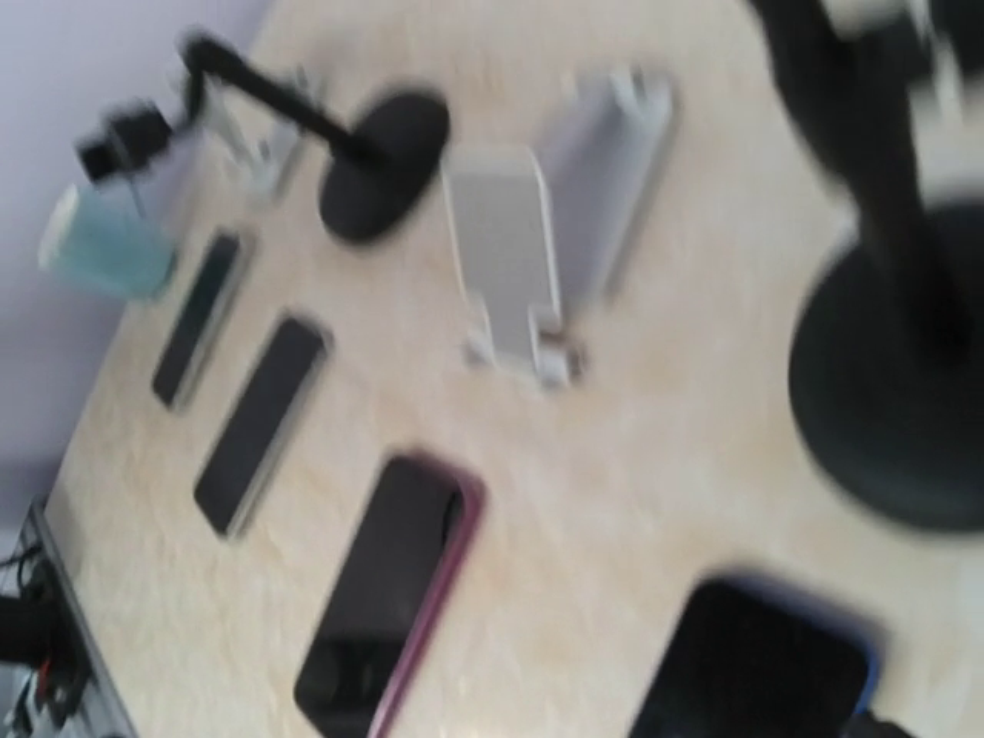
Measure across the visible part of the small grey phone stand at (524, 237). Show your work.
Actual span: about 14.8 cm
Edges: (478, 361), (586, 75)
Apparent span = sqrt((586 - 478)^2 + (361 - 75)^2) = 306 px
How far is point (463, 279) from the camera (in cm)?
36.4
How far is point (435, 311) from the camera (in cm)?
42.1
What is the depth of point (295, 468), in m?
0.47
